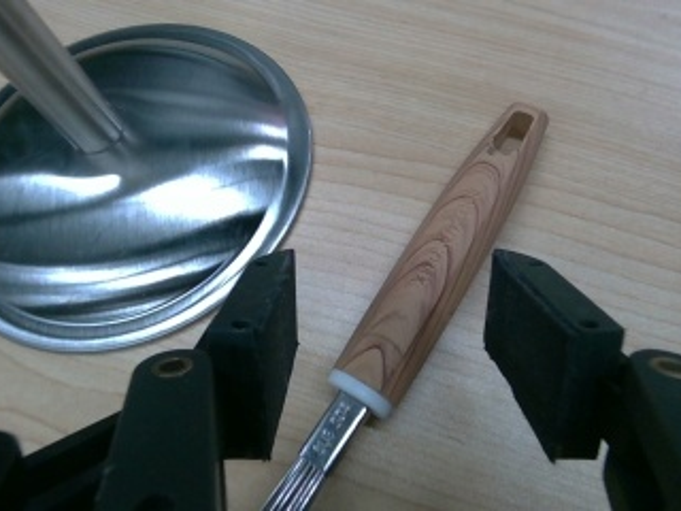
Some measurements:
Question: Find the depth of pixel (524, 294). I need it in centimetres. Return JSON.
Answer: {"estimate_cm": 8.4}

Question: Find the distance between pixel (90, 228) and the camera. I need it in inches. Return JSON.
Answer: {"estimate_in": 6.5}

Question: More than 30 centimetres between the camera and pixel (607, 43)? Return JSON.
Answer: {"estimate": false}

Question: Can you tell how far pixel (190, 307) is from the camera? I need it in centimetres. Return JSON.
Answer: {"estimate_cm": 15.5}

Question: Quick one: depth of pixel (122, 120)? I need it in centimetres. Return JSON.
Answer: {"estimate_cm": 17.2}

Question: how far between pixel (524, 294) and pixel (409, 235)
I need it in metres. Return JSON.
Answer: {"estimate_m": 0.079}

